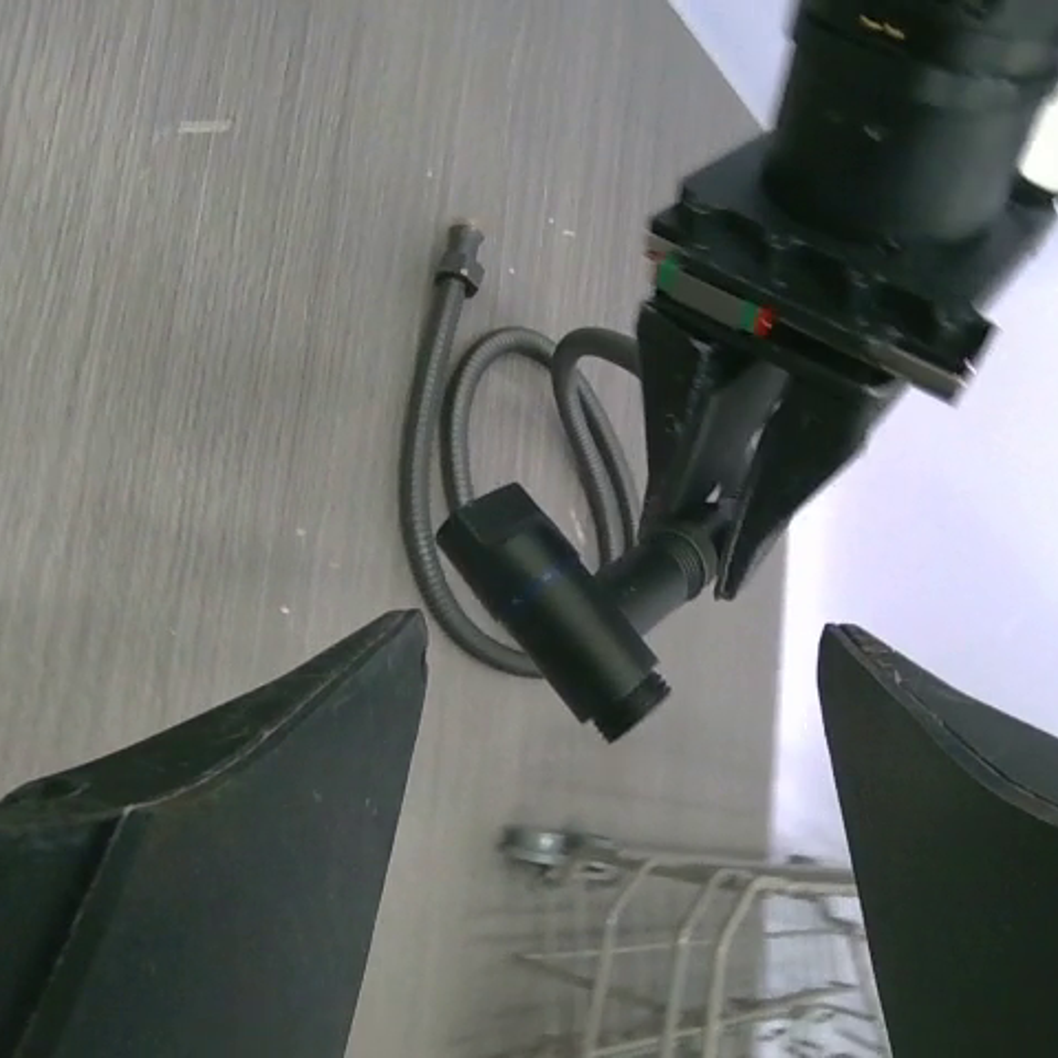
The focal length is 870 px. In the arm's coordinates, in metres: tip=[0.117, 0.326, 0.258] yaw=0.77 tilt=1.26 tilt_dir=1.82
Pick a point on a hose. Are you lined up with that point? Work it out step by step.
Hose: pixel (441, 391)
Where the gripper would land if lowered straight down: (2, 618)
Error right in the picture ≈ 0.184 m
Error up in the picture ≈ 0.115 m
Picture right, in the arm's axes = (cos(yaw), sin(yaw)) = (cos(0.77), sin(0.77)) = (0.718, 0.696)
Picture up, in the arm's axes = (-sin(yaw), cos(yaw)) = (-0.696, 0.718)
Move = error right × picture right + error up × picture up = 0.184 × (0.718, 0.696) + 0.115 × (-0.696, 0.718) = (0.052, 0.211) m
Goal = tip + move = (0.117, 0.326) + (0.052, 0.211) = (0.169, 0.537) m
Distance to move = √(0.052² + 0.211²) = 0.217 m
Lined up (within 0.02 m)? 0.217 ≥ 0.02, so no
